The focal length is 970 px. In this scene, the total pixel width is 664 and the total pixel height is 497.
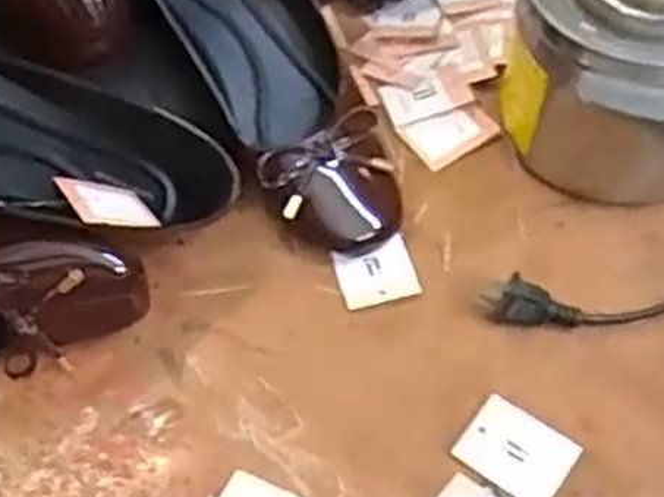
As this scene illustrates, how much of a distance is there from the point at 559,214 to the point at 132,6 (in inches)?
10.29

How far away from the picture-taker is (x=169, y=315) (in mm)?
524

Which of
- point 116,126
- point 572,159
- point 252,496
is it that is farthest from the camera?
point 572,159

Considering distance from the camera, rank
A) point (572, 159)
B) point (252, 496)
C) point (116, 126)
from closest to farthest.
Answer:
point (252, 496)
point (116, 126)
point (572, 159)

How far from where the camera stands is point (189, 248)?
1.801 feet

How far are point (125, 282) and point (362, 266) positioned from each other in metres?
0.131

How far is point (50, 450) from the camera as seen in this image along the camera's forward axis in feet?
1.566

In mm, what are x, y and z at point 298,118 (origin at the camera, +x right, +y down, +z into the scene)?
(-21, -76, 582)

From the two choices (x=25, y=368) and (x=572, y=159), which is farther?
(x=572, y=159)

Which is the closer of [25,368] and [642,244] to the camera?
[25,368]

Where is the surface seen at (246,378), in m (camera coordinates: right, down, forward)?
(-0.045, 0.069, 0.501)

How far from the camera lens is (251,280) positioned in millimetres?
532

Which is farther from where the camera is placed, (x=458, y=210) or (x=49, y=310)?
(x=458, y=210)

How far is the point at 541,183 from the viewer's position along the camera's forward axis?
22.71 inches

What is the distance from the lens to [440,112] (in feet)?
1.987

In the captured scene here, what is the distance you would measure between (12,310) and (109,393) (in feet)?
0.219

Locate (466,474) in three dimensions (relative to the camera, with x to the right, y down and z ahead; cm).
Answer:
(6.6, 11.0, 46.8)

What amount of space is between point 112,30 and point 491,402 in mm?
268

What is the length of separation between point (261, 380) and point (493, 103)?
0.744ft

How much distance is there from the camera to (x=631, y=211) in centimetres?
56.6

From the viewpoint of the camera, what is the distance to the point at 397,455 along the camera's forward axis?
47.3 centimetres

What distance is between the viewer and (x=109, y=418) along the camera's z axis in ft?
1.603

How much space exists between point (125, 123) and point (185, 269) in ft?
0.283
